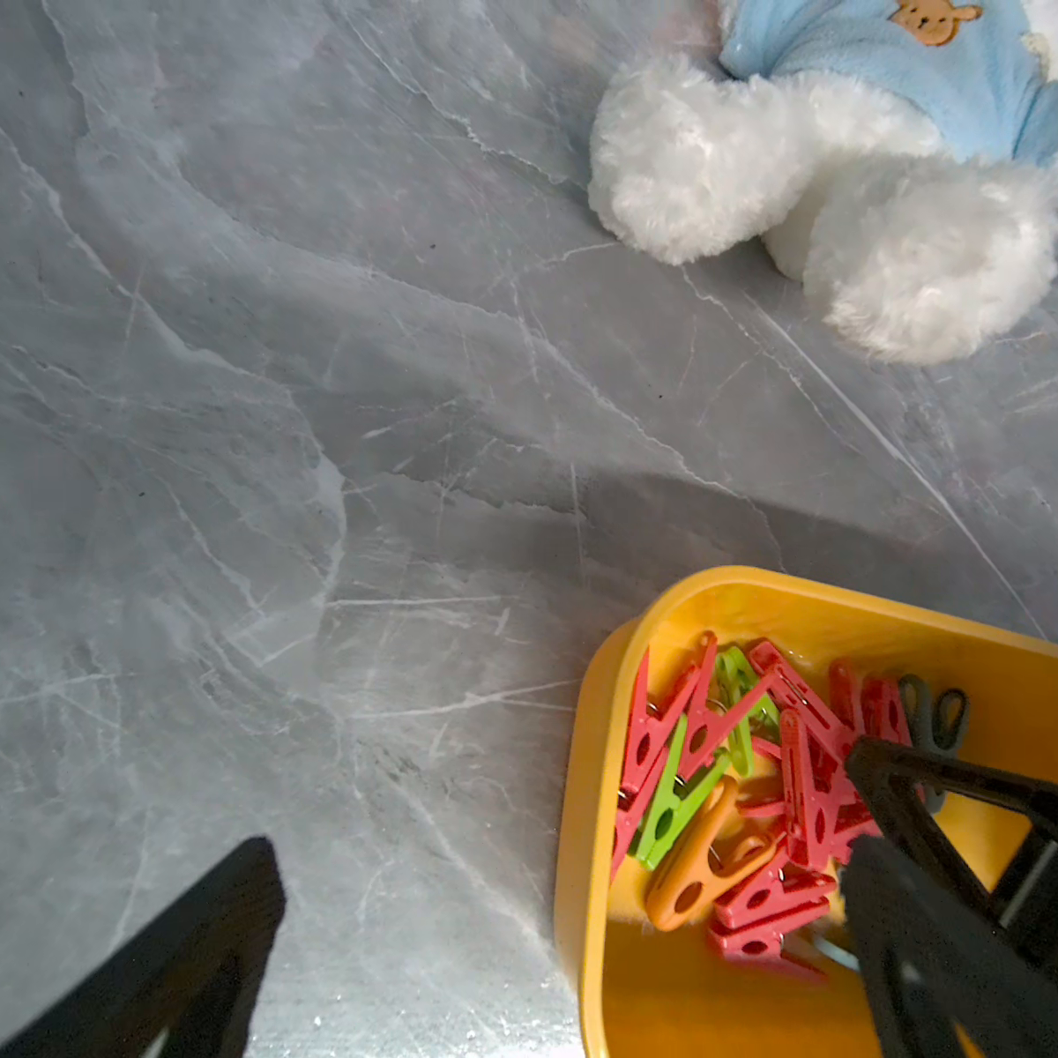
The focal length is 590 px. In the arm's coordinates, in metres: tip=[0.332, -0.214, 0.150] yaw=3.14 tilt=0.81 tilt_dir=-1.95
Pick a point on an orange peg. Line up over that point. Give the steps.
Orange peg: pixel (696, 860)
Going straight down, the gripper lands at: (442, 775)
Gap right in the picture ≈ 0.098 m
Gap up in the picture ≈ -0.032 m
Picture right, in the arm's axes = (cos(yaw), sin(yaw)) = (cos(3.14), sin(3.14)) = (-1.000, 0.002)
Picture up, in the arm's axes = (-sin(yaw), cos(yaw)) = (-0.002, -1.000)
Move = gap right × picture right + gap up × picture up = 0.098 × (-1.000, 0.002) + (-0.032) × (-0.002, -1.000) = (-0.098, 0.032) m
Target = tip + move = (0.332, -0.214) + (-0.098, 0.032) = (0.234, -0.182) m
Distance to move = √((-0.098)² + 0.032²) = 0.103 m
Lined up before moving (within 0.02 m)? 0.103 ≥ 0.02, so no
